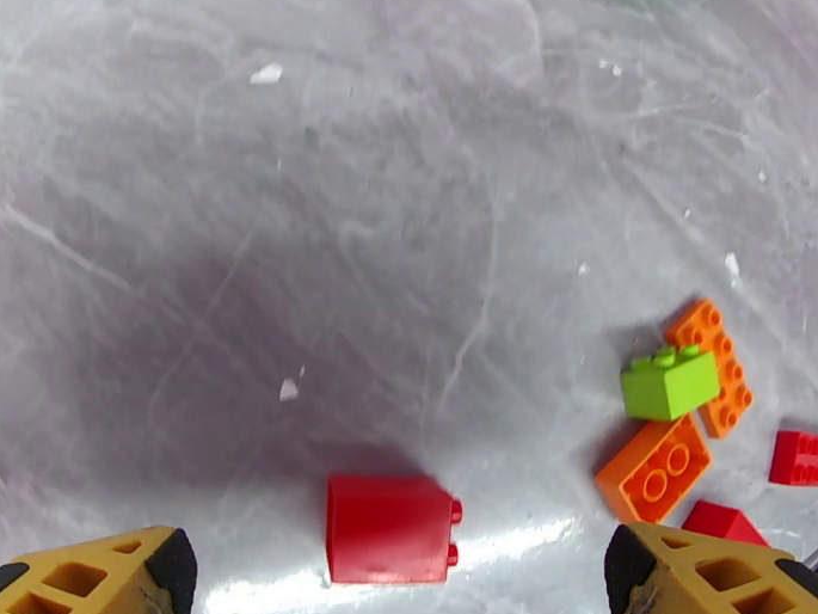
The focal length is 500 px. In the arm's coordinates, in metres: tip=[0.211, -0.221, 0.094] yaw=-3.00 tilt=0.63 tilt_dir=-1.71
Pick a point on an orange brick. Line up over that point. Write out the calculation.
Orange brick: pixel (662, 462)
Where the gripper would land: (370, 491)
Offset right in the image ≈ 0.124 m
Offset up in the image ≈ -0.003 m
Image right, in the arm's axes = (cos(yaw), sin(yaw)) = (cos(-3.00), sin(-3.00)) = (-0.990, -0.141)
Image up, in the arm's axes = (-sin(yaw), cos(yaw)) = (0.141, -0.990)
Move = offset right × image right + offset up × image up = 0.124 × (-0.990, -0.141) + (-0.003) × (0.141, -0.990) = (-0.123, -0.015) m
Goal = tip + move = (0.211, -0.221) + (-0.123, -0.015) = (0.088, -0.236) m
Distance to move = √((-0.123)² + (-0.015)²) = 0.124 m
Already lined up (within 0.02 m)? 0.124 ≥ 0.02, so no
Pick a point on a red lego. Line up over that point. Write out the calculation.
Red lego: pixel (389, 522)
Where the gripper would land: (370, 491)
Offset right in the image ≈ 0.006 m
Offset up in the image ≈ -0.011 m
Image right, in the arm's axes = (cos(yaw), sin(yaw)) = (cos(-3.00), sin(-3.00)) = (-0.990, -0.141)
Image up, in the arm's axes = (-sin(yaw), cos(yaw)) = (0.141, -0.990)
Move = offset right × image right + offset up × image up = 0.006 × (-0.990, -0.141) + (-0.011) × (0.141, -0.990) = (-0.007, 0.010) m
Goal = tip + move = (0.211, -0.221) + (-0.007, 0.010) = (0.204, -0.211) m
Distance to move = √((-0.007)² + 0.010²) = 0.012 m
Already lined up (within 0.02 m)? 0.012 < 0.02, so yes
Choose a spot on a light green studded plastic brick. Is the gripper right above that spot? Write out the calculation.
Light green studded plastic brick: pixel (664, 384)
Where the gripper would land: (370, 491)
Offset right in the image ≈ 0.115 m
Offset up in the image ≈ 0.031 m
Image right, in the arm's axes = (cos(yaw), sin(yaw)) = (cos(-3.00), sin(-3.00)) = (-0.990, -0.141)
Image up, in the arm's axes = (-sin(yaw), cos(yaw)) = (0.141, -0.990)
Move = offset right × image right + offset up × image up = 0.115 × (-0.990, -0.141) + 0.031 × (0.141, -0.990) = (-0.109, -0.047) m
Goal = tip + move = (0.211, -0.221) + (-0.109, -0.047) = (0.102, -0.268) m
Distance to move = √((-0.109)² + (-0.047)²) = 0.119 m
Lined up (within 0.02 m)? 0.119 ≥ 0.02, so no
